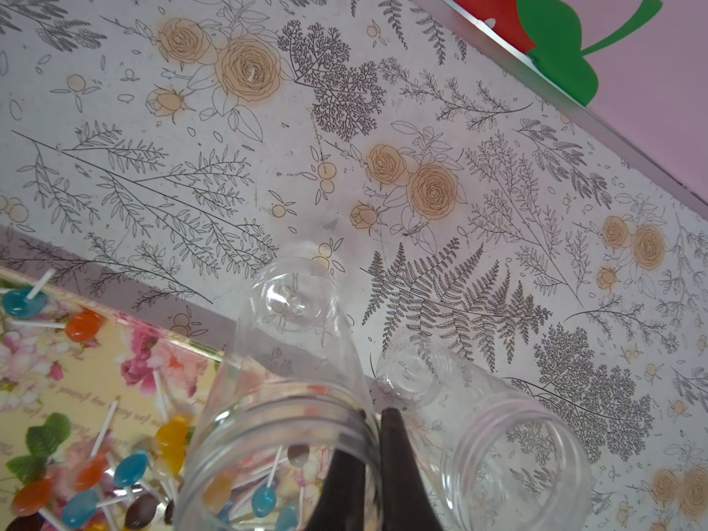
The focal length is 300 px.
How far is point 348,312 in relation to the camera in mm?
210

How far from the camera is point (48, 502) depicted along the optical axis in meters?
0.174

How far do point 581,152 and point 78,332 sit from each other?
0.380 m

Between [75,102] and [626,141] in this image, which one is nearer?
[75,102]

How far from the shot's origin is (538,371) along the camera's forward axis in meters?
0.236

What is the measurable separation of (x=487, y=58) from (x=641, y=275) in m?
0.227

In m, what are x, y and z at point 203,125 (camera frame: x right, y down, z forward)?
(-0.096, -0.084, 0.195)

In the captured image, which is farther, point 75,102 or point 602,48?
point 602,48

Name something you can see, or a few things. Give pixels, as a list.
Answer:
- empty clear jar [291, 367]

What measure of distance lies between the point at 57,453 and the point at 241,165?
0.605 feet

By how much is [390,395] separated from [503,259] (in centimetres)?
13.2

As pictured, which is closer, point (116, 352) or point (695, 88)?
point (116, 352)

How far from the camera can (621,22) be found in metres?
0.196

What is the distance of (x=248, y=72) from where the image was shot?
0.200 meters

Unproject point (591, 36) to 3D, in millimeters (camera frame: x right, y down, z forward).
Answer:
(181, -162, 212)

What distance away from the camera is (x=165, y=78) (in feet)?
0.629

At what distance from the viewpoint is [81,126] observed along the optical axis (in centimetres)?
18.4

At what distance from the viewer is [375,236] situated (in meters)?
0.214
